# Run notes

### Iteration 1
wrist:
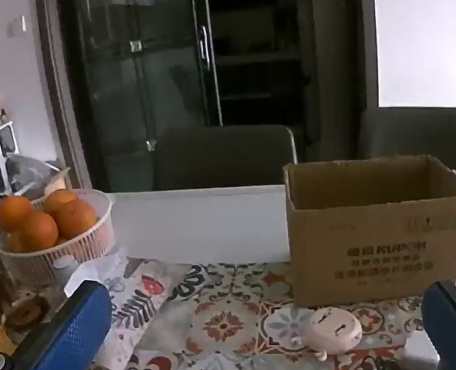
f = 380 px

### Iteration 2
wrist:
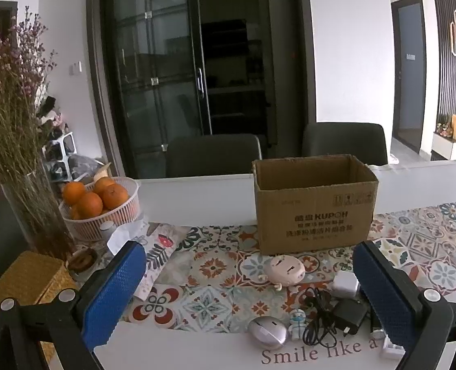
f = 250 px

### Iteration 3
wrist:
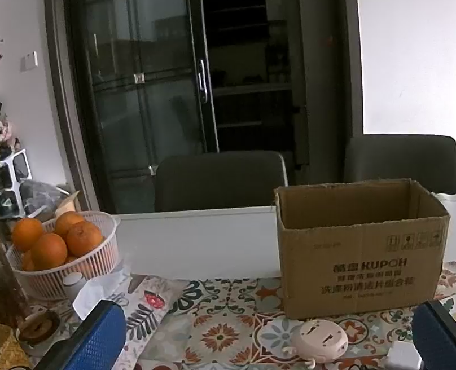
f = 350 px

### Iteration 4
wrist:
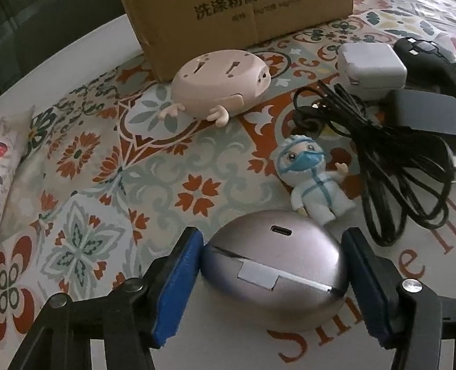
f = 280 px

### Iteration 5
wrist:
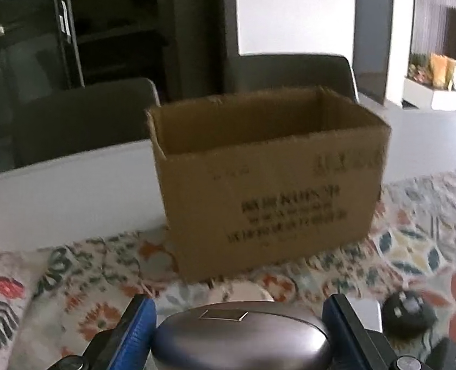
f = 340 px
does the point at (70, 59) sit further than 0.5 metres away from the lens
yes

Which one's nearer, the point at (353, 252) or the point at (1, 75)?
The point at (353, 252) is closer to the camera.

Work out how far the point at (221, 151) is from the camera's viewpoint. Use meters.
It's roughly 0.271 metres from the lens.

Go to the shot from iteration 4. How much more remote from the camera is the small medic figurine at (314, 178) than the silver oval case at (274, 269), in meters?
Just about 0.032 metres.

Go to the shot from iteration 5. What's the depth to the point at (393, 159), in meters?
0.556 metres from the camera.

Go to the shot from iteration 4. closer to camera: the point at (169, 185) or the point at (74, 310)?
Closer: the point at (74, 310)

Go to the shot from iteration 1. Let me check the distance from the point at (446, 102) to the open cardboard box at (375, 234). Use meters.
The distance is about 1.395 metres.

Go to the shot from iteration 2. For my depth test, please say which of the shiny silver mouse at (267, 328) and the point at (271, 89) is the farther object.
I think the point at (271, 89).

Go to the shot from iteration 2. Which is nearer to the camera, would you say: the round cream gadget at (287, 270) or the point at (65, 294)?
The point at (65, 294) is the nearer one.

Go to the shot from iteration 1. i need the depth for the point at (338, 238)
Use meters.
Approximately 0.424 metres.

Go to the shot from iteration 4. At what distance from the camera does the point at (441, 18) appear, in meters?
Estimated at 0.222 metres.

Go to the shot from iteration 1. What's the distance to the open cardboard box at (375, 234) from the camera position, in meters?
I'd say 0.416 metres.

